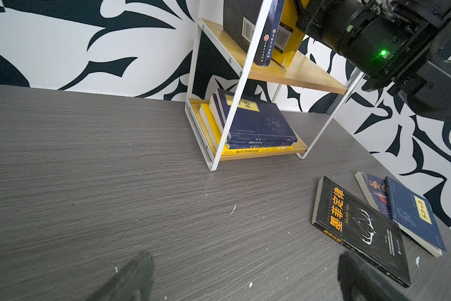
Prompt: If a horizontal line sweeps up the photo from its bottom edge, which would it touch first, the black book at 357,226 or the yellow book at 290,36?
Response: the black book

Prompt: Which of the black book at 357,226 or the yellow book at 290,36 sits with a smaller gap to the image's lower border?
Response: the black book

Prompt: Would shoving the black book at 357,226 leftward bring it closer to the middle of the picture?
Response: yes

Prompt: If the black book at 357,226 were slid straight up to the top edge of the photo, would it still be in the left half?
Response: no

